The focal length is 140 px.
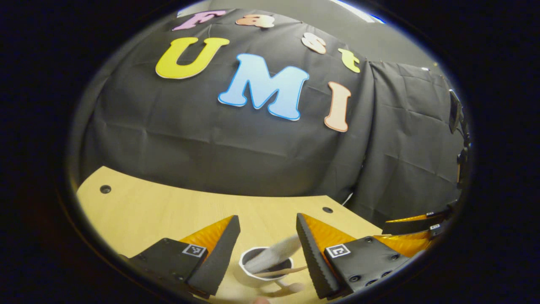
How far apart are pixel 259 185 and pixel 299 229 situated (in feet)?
1.87

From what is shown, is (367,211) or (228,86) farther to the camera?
(367,211)

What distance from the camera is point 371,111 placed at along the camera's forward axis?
816 millimetres

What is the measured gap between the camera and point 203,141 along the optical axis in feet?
1.73

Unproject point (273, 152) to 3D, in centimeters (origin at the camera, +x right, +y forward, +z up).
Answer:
(1.2, 66.1, 2.3)

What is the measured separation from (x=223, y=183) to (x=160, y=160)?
13.16 inches

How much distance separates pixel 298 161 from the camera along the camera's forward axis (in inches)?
28.10

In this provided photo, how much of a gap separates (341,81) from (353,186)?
966 mm

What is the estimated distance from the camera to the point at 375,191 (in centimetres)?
81.9

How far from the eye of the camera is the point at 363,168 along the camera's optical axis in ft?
2.99

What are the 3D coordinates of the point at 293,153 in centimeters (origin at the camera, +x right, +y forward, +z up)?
(12.0, 69.2, 2.0)

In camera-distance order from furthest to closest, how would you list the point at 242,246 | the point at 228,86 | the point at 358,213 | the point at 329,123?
the point at 358,213 > the point at 329,123 > the point at 228,86 > the point at 242,246

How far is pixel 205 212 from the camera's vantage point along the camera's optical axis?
0.35 metres

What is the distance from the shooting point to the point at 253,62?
504mm

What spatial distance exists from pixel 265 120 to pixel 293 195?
0.51 meters

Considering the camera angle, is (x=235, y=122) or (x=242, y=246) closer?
(x=242, y=246)

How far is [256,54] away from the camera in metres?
0.49

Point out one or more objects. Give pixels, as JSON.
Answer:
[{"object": "desktop", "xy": [144, 207]}, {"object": "white cup", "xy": [263, 270]}]
